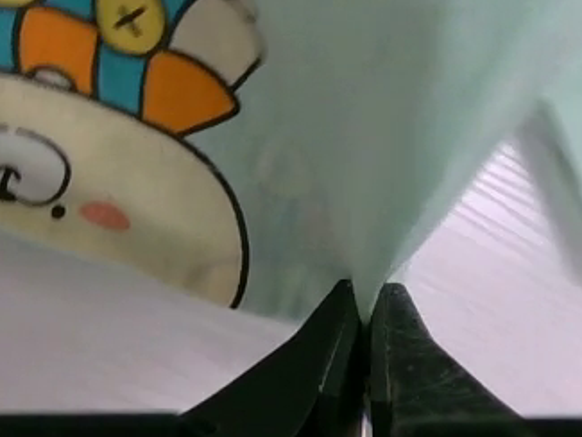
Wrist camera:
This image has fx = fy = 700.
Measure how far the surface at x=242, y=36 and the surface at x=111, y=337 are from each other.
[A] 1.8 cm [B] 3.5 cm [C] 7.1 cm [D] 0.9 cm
C
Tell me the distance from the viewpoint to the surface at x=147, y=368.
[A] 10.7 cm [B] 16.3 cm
B
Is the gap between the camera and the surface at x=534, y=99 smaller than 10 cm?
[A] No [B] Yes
A
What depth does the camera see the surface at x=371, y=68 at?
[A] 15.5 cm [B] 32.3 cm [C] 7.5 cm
A
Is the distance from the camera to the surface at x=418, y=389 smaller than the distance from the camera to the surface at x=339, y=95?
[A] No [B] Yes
B
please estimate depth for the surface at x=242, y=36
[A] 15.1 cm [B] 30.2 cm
A
